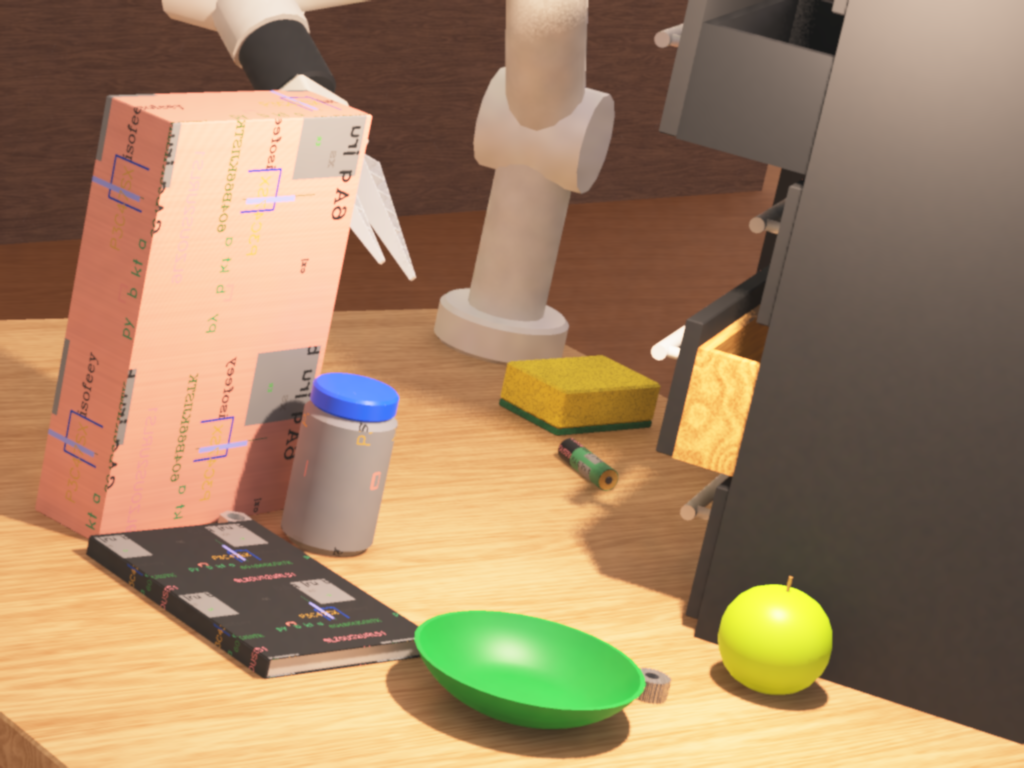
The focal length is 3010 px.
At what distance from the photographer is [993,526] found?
1949mm

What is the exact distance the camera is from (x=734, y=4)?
6.640 ft

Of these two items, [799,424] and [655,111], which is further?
[655,111]

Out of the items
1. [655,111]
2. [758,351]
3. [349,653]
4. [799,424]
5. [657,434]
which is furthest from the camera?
[655,111]

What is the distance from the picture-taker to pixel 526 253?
255.0 cm

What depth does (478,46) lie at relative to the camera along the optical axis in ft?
21.84

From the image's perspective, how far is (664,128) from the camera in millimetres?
1979

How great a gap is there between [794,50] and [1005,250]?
18.8 cm

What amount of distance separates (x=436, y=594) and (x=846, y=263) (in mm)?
351

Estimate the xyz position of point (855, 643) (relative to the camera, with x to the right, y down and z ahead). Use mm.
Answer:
(228, 172, 1997)

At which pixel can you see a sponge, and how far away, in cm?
[579,395], 239.9 cm

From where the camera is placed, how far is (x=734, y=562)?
2014mm

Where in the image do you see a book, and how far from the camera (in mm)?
(257,597), 1902 mm

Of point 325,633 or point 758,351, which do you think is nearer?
point 325,633

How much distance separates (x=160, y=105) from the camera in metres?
1.93

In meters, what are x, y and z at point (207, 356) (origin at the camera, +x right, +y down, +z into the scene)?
(-0.201, -0.018, 1.987)

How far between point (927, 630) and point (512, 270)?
688mm

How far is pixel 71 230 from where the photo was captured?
5913 mm

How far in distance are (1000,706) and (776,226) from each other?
0.36m
